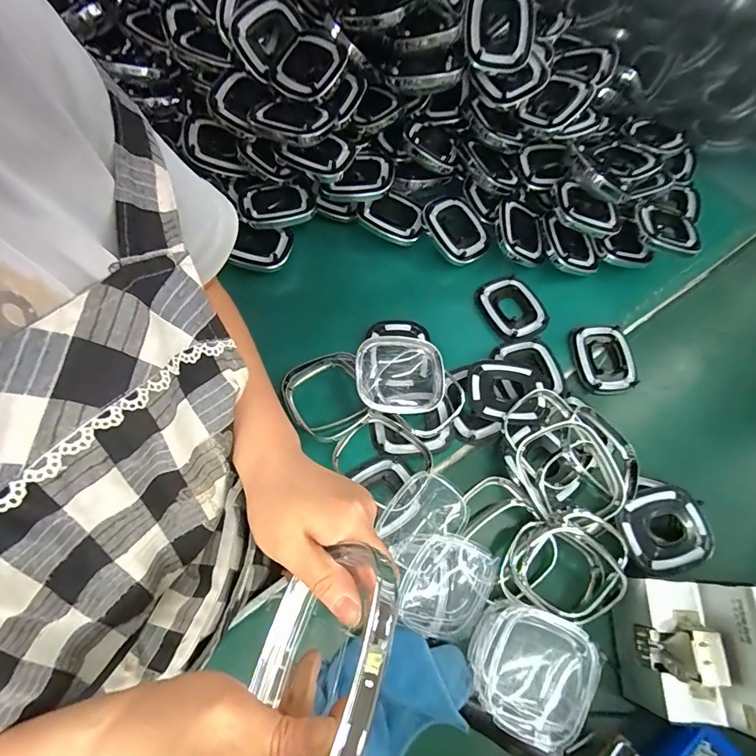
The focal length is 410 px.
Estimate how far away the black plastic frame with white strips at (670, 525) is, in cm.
51.0
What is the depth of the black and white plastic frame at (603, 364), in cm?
61.7
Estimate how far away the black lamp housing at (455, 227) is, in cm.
67.5
